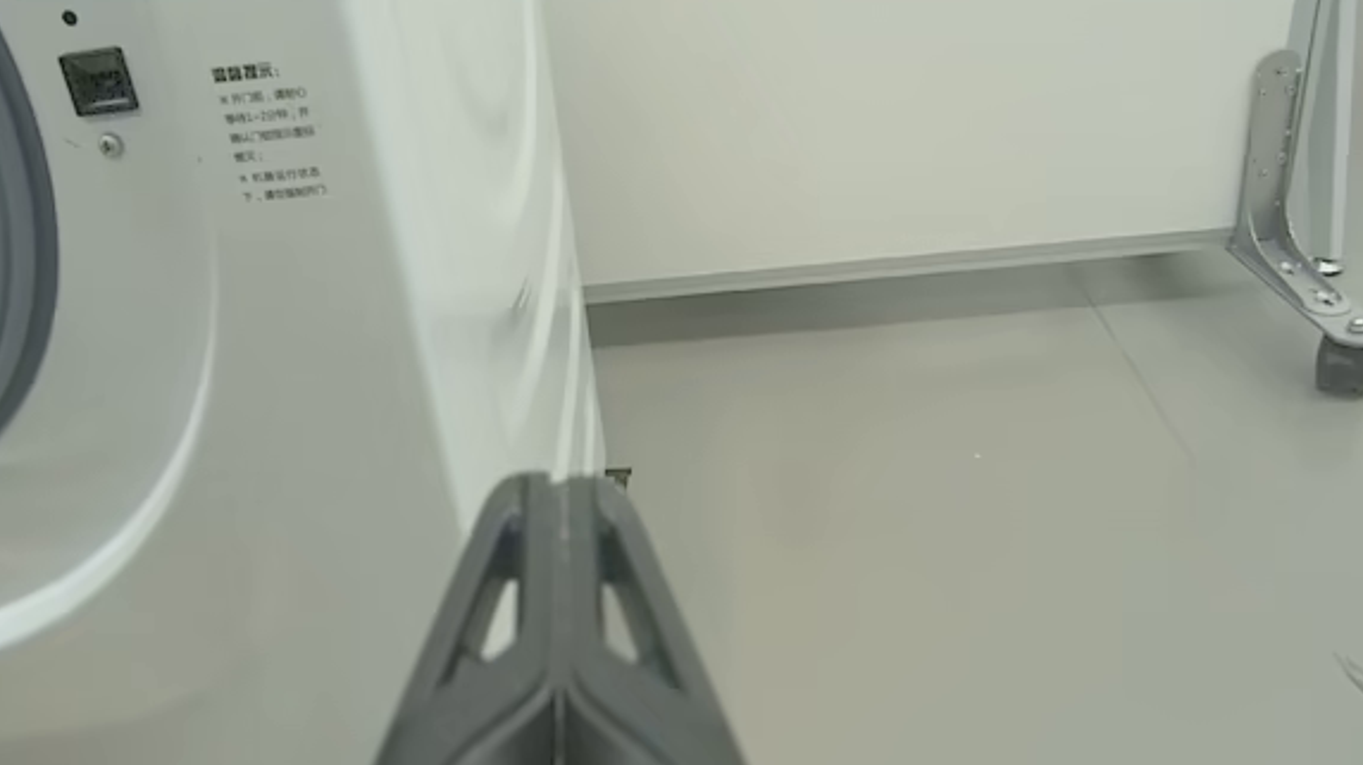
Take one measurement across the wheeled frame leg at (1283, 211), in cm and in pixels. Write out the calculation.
Physical span ≈ 24.6 cm
Edges: (1251, 107), (1341, 393)
Span in the image = √((1341 - 1251)² + (393 - 107)²) = 300 px
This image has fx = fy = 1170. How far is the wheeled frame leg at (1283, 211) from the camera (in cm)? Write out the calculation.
Depth = focal length · physical span / span in the image = 1170 · 24.6 / 300 = 95.9 cm
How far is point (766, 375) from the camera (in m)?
1.09
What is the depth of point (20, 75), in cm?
39.2
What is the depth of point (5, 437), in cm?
47.6
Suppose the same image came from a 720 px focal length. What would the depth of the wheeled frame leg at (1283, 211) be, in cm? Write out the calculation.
Depth = focal length · physical span / span in the image = 720 · 24.6 / 300 = 59.0 cm
